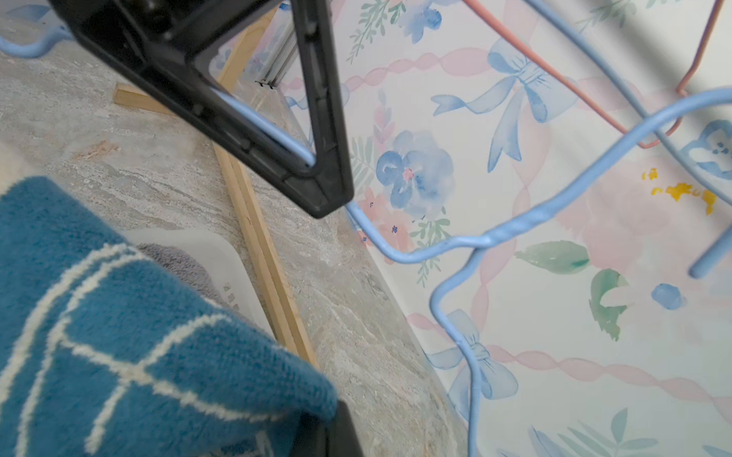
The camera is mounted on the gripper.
1. checking depth order, the dark blue towel at (100, 339) or the point at (608, 56) nearer the camera?
the dark blue towel at (100, 339)
2. Is the point at (42, 260) less than 7 inches away from where the picture was taken? Yes or no?
yes
3. Along the viewing direction, how far away is the point at (671, 402)?
19.0 inches
4. At what distance from the camera does the point at (387, 308) appear?
24.4 inches
5. Say the depth of the point at (393, 326).
23.8 inches
